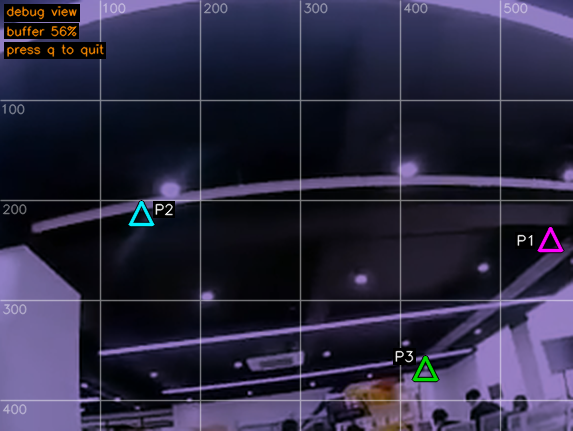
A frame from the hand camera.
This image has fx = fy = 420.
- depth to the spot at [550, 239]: 15 ft
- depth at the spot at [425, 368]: 18 ft
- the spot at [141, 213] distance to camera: 11 ft
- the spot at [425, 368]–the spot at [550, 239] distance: 8 ft
